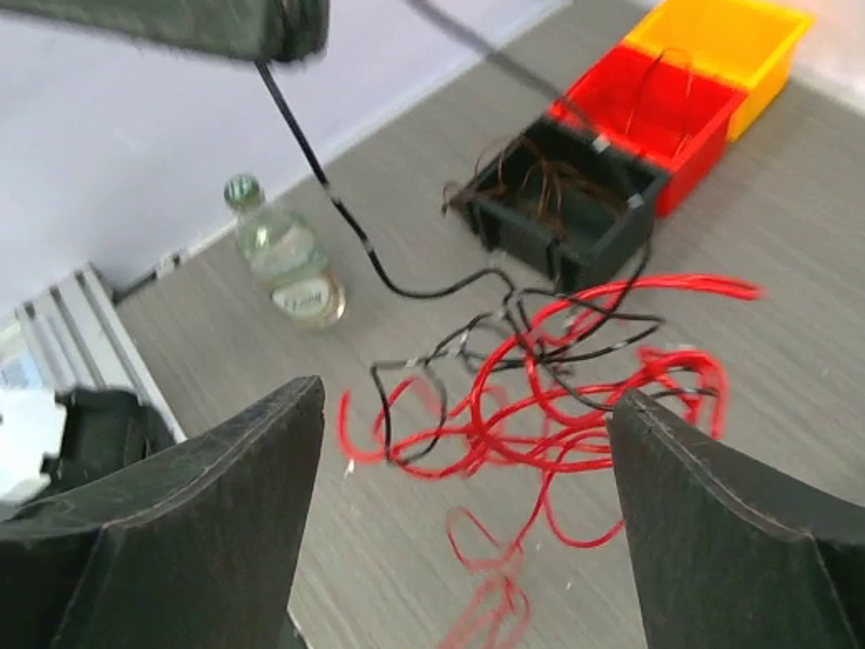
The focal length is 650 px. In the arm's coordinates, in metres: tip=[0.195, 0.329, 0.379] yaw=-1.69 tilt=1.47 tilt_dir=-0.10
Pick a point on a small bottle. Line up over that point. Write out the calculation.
Small bottle: at (279, 246)
Going straight down, the gripper lands at: (561, 634)
Gap right in the picture ≈ -0.201 m
Gap up in the picture ≈ 0.273 m
Picture right, in the arm's axes = (cos(yaw), sin(yaw)) = (cos(-1.69), sin(-1.69)) = (-0.119, -0.993)
Picture up, in the arm's axes = (-sin(yaw), cos(yaw)) = (0.993, -0.119)
Move = gap right × picture right + gap up × picture up = -0.201 × (-0.119, -0.993) + 0.273 × (0.993, -0.119) = (0.295, 0.167) m
Target = tip + move = (0.195, 0.329) + (0.295, 0.167) = (0.490, 0.496) m
Length of the move = √(0.295² + 0.167²) = 0.339 m
Lined up before the move (within 0.02 m)? 0.339 ≥ 0.02, so no
